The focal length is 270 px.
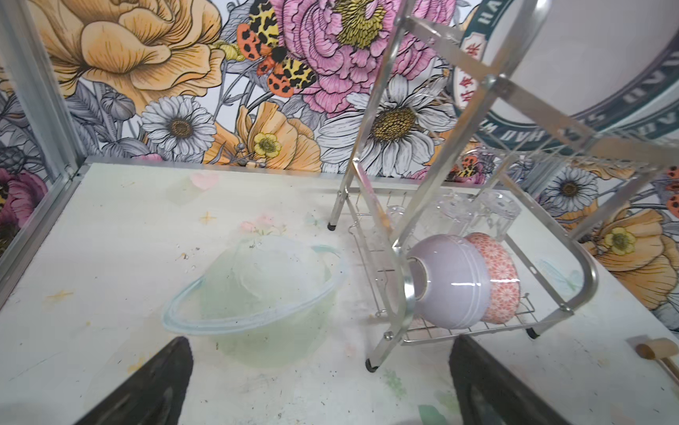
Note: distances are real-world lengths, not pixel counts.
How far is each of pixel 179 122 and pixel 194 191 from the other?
0.437 ft

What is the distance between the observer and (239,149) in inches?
21.98

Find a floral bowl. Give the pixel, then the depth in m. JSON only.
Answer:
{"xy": [498, 276], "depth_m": 0.344}

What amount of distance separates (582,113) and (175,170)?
58.3cm

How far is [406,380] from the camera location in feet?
1.204

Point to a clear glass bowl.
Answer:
[279, 267]

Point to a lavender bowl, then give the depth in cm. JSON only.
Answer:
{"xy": [450, 285], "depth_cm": 32.2}

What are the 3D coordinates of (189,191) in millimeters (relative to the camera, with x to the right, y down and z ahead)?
(-277, -36, 472)

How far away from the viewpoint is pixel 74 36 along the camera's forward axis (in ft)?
1.193

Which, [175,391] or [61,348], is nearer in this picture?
[175,391]

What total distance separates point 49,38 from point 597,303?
1072mm

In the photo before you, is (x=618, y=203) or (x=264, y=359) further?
(x=618, y=203)

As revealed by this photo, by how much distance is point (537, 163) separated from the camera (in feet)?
2.819

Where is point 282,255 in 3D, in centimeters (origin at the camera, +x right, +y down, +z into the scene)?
(-9.7, 6.6, 43.9)

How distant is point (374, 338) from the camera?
393mm

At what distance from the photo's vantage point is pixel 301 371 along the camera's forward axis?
335 mm

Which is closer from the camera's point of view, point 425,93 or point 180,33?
point 180,33

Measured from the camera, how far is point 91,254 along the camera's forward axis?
0.347 m

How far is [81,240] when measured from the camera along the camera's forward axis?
1.165 ft

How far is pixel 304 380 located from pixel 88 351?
0.793 ft
